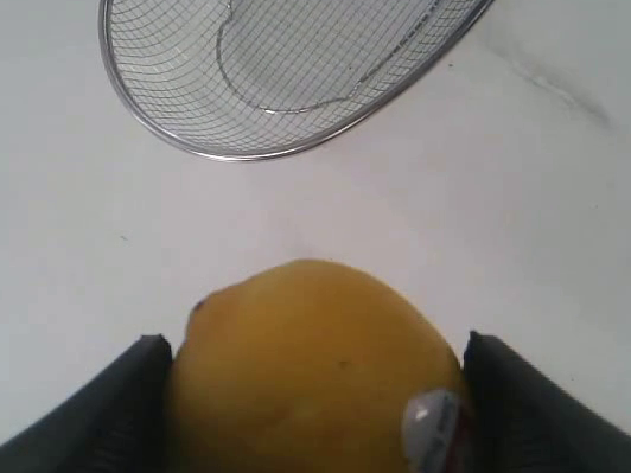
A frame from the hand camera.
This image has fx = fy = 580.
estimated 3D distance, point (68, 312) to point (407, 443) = 13.4in
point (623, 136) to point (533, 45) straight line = 3.0in
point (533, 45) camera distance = 13.7in
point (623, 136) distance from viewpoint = 12.7in
